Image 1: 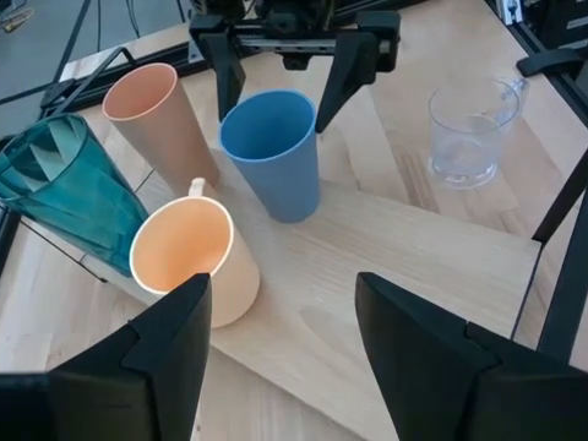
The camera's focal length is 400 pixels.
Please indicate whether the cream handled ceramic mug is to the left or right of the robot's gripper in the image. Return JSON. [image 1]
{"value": "left"}
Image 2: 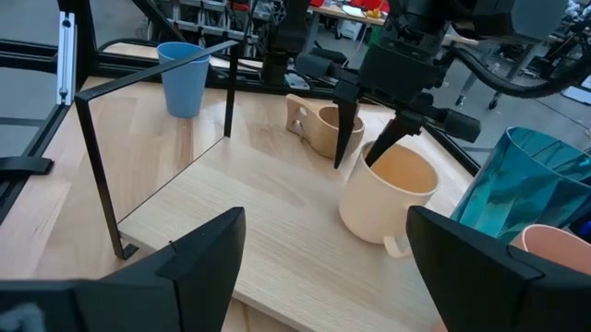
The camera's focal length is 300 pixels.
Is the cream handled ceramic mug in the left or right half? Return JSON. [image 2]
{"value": "right"}
